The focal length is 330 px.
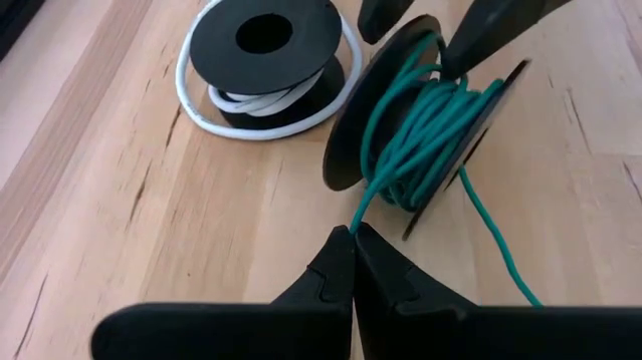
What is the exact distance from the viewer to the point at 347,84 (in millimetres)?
162

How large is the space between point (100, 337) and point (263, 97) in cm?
12.1

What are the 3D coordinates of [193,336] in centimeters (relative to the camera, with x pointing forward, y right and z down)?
(3.4, -1.4, 1.7)

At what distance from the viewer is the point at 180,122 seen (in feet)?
0.551

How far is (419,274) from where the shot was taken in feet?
0.226

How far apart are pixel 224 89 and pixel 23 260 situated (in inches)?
4.56

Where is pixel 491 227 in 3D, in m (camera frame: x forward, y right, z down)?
(0.129, 0.069, 0.019)

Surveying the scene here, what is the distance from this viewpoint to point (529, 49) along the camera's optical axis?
6.66 inches

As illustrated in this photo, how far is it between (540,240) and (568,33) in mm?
121

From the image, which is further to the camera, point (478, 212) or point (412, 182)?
point (478, 212)

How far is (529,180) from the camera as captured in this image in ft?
0.450

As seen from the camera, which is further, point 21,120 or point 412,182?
point 21,120

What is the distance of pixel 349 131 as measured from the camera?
107 mm

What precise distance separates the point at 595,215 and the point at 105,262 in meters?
0.203

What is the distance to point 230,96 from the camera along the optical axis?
0.159 meters

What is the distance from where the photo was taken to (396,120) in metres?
0.106

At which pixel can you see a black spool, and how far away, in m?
(347, 150), 0.110 m

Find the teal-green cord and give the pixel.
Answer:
(422,140)

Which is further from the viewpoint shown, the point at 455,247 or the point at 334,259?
the point at 455,247
